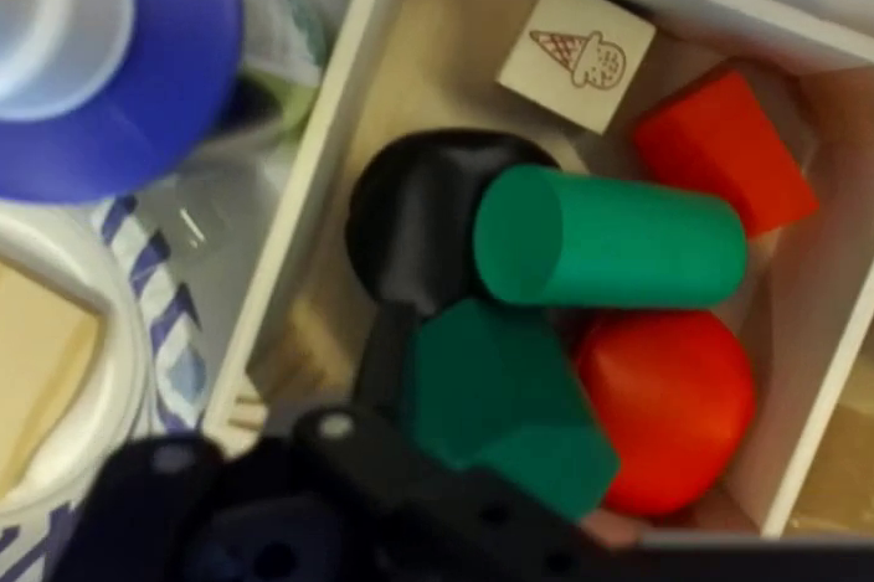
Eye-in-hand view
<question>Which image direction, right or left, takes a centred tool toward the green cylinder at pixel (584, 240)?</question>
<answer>right</answer>
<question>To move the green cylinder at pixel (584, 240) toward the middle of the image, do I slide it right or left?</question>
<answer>left</answer>
